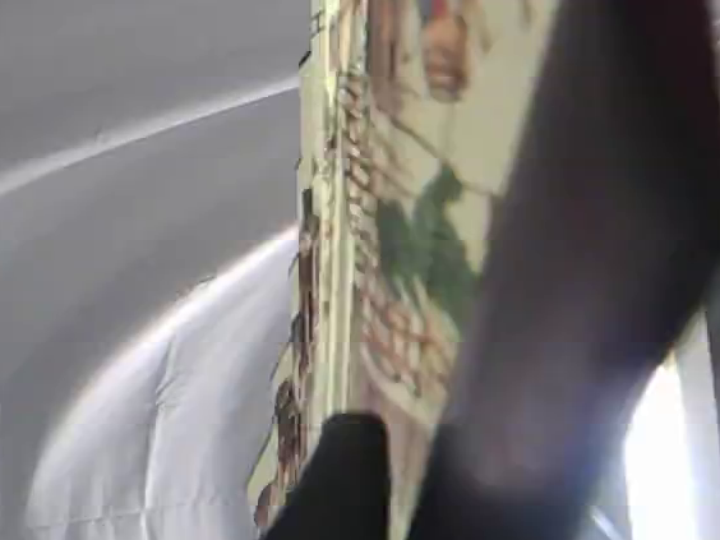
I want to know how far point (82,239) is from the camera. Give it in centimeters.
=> 172 cm
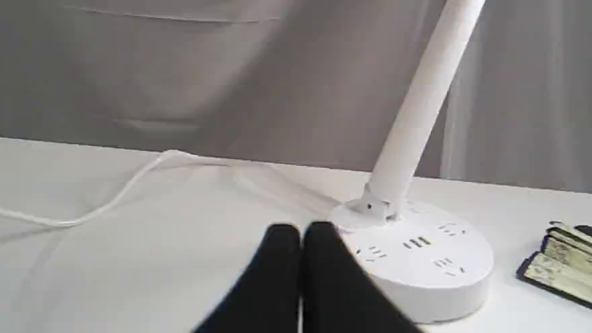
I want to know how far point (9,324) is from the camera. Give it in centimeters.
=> 42 cm
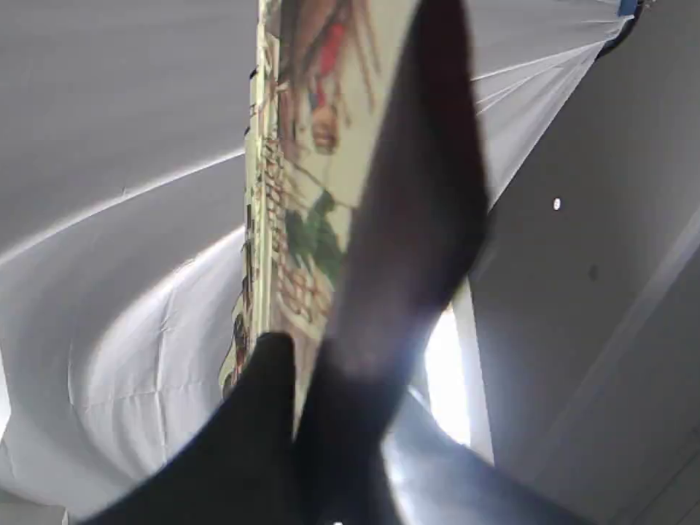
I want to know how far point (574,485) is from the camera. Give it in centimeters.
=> 481 cm
